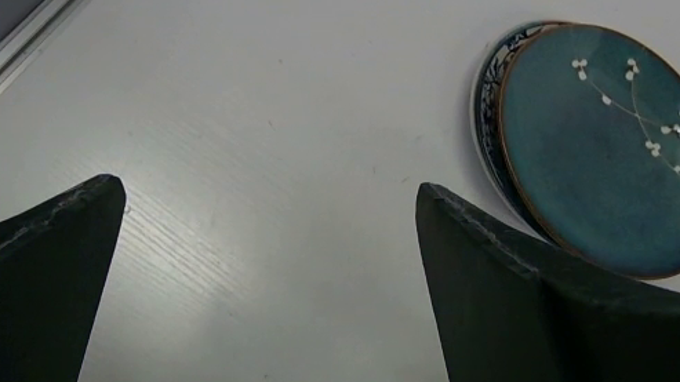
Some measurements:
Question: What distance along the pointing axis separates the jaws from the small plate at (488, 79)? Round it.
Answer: 23 centimetres

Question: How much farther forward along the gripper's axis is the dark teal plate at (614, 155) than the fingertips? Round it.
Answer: 19 centimetres

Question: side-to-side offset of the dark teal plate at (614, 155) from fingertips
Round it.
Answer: right by 28 centimetres

